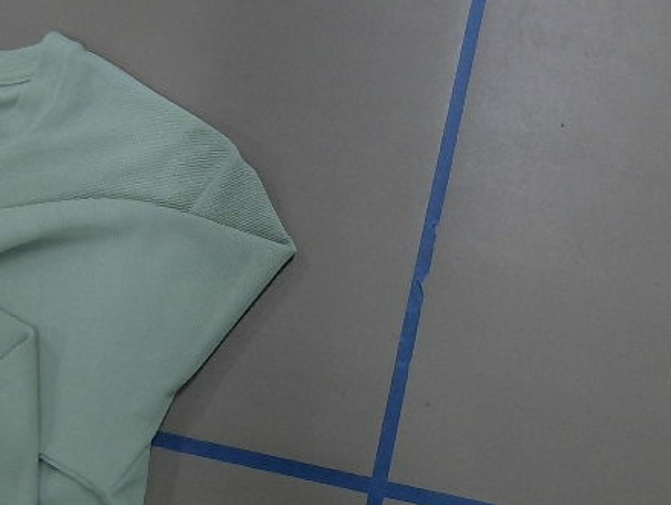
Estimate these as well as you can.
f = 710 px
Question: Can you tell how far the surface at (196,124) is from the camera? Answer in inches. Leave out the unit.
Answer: 19.6

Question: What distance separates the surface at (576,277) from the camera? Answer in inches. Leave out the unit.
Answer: 18.3

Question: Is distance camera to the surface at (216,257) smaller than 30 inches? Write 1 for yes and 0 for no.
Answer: 1

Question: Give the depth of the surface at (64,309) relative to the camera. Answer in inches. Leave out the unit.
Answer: 18.7

